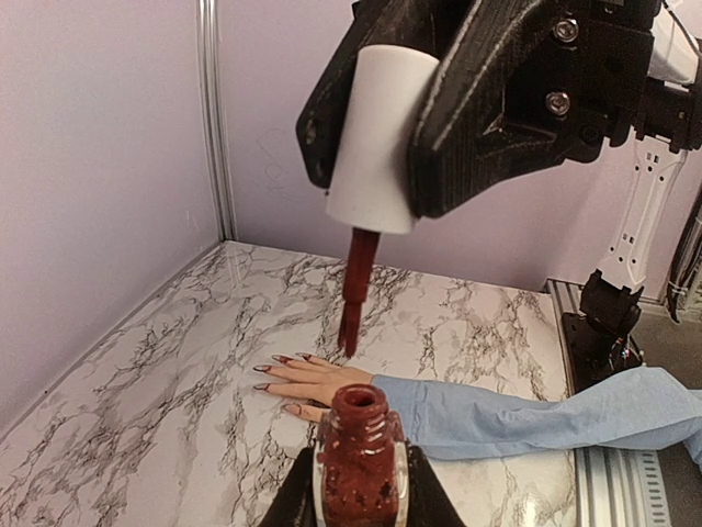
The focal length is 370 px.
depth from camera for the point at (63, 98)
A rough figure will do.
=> 38 centimetres
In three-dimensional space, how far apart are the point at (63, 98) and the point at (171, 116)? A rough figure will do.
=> 25 centimetres
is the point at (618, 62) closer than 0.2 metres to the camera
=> Yes
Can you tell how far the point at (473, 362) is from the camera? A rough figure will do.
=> 50 centimetres
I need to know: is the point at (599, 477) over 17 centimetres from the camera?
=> Yes
